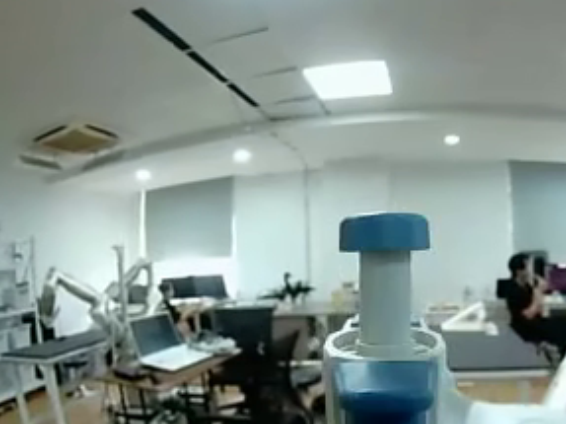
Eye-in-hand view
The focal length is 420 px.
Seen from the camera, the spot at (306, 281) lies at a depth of 5464 mm.
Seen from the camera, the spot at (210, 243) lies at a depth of 5936 mm.
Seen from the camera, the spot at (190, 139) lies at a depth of 4311 mm.
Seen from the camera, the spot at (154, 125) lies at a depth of 3949 mm.
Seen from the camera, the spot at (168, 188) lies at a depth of 6214 mm.
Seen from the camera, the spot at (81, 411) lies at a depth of 3381 mm.
